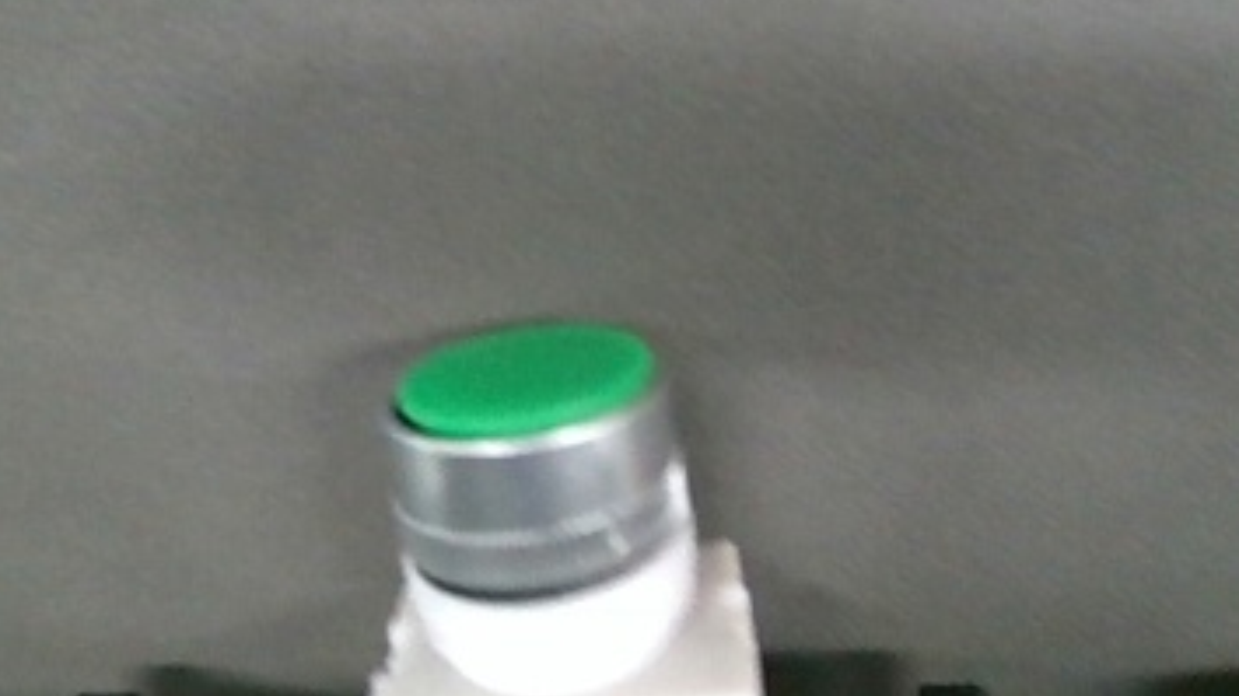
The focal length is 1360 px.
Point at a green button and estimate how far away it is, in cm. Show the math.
Location: (523, 379)
Edges: (395, 397), (652, 365)
Apparent span = sqrt((652 - 395)**2 + (397 - 365)**2) = 259 px
True span ~ 2.4 cm
Distance = focal length * true span / apparent span = 1360 * 2.4 / 259 = 12.6 cm
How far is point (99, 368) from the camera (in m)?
0.143
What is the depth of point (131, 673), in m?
0.154
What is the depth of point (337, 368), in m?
0.143
